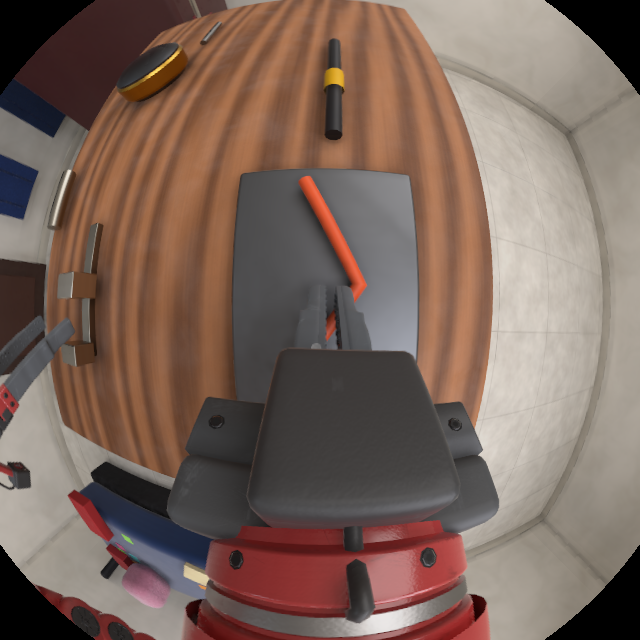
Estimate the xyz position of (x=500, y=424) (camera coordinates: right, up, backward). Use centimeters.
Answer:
(108.3, -62.7, -102.3)

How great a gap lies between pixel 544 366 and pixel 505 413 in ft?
1.403

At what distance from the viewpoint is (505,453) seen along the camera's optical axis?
1036mm

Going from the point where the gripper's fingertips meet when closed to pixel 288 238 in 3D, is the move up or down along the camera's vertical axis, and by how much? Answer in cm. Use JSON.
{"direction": "up", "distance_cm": 4.9}

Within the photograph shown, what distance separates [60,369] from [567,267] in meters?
2.344

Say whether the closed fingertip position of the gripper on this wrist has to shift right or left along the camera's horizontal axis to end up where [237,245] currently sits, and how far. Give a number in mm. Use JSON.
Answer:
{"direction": "left", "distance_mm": 77}

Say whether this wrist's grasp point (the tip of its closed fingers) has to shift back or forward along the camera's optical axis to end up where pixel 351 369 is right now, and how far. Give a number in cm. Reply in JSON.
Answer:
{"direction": "back", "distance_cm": 12.2}

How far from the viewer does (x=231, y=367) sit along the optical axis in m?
0.203

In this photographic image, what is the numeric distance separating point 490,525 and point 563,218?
8.404ft

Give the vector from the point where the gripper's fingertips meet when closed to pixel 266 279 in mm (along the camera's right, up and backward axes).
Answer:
(-50, 16, -18)

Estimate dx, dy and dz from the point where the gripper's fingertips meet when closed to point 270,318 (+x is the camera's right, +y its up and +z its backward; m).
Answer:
(-0.047, -0.016, -0.019)

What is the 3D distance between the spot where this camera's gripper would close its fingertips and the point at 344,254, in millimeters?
34

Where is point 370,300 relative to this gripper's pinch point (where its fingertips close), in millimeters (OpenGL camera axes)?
(34, -2, -19)

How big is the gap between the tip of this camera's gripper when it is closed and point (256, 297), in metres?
0.062

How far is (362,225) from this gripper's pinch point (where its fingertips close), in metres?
0.069

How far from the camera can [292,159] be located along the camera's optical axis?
0.633ft

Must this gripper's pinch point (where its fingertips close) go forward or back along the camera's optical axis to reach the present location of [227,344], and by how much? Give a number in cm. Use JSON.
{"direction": "forward", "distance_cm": 3.5}

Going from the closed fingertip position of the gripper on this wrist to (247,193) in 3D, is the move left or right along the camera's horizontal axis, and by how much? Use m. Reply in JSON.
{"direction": "left", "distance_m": 0.071}

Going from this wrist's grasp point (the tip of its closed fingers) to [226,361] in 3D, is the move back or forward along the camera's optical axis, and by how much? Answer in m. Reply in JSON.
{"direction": "forward", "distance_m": 0.036}

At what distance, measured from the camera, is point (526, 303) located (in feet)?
3.232
